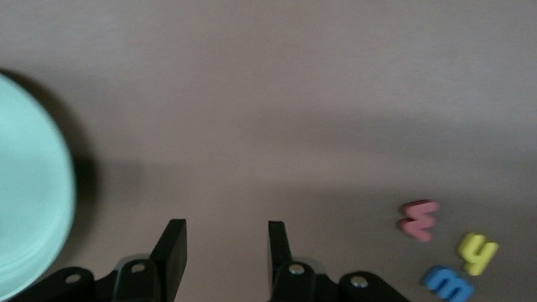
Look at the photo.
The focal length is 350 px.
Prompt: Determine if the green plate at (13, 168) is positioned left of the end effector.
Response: yep

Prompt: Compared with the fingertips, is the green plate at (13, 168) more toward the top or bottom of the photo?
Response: top

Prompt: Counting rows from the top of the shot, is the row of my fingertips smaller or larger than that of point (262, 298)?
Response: smaller

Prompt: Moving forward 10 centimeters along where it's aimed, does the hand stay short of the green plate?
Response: yep

